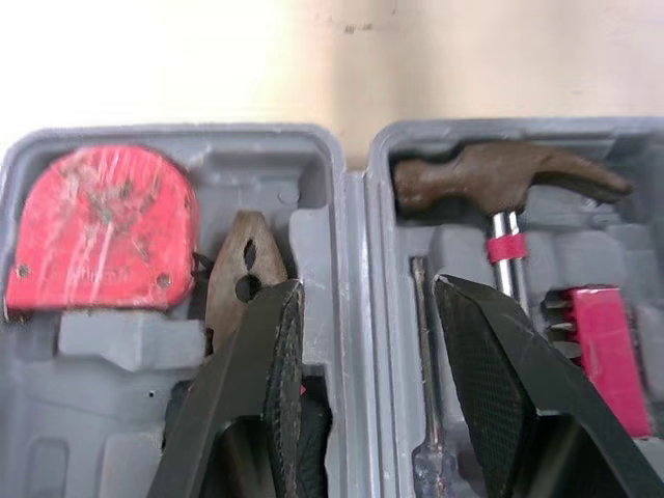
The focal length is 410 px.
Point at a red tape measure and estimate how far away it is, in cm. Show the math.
Location: (99, 228)
Opposite edges: (18, 233), (198, 223)
Apparent size = sqrt((198 - 18)**2 + (233 - 223)**2) = 180 px
Actual size ~ 5.8 cm
Depth = focal length * actual size / apparent size = 410 * 5.8 / 180 = 13.2 cm
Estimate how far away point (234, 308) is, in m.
0.127
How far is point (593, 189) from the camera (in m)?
0.136
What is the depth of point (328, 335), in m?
0.126
